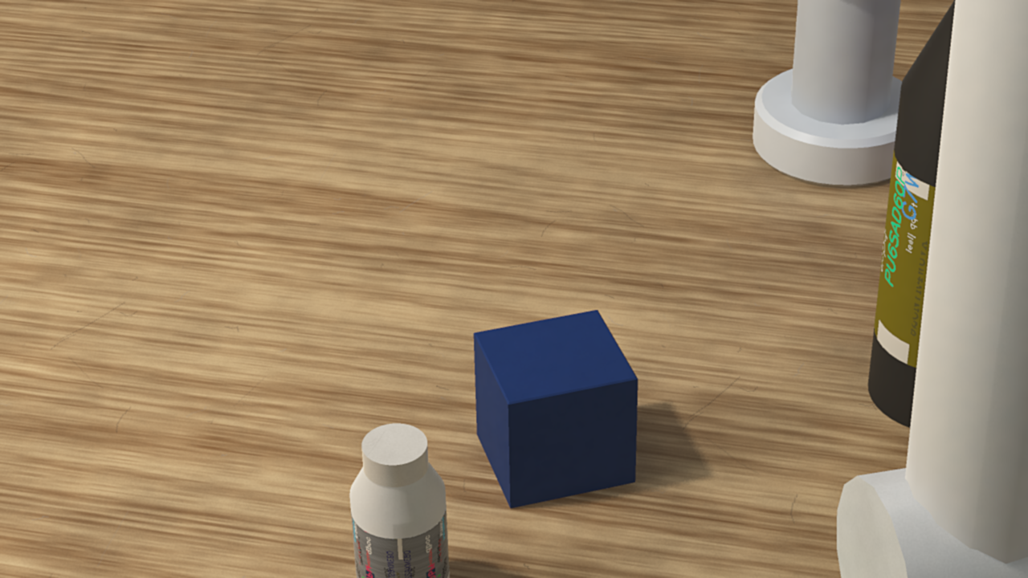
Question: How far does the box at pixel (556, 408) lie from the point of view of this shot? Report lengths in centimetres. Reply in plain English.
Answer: The box at pixel (556, 408) sits about 96.0 cm away.

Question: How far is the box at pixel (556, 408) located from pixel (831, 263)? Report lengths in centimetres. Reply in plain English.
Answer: Looks like 27.8 cm.

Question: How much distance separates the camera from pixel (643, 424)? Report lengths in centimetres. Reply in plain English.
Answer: The camera is 104.4 cm from pixel (643, 424).

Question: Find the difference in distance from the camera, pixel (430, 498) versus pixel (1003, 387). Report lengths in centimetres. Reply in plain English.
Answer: Pixel (430, 498) is farther by 21.0 cm.

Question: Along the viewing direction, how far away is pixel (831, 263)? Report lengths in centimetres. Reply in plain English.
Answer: Somewhere near 116.8 cm.

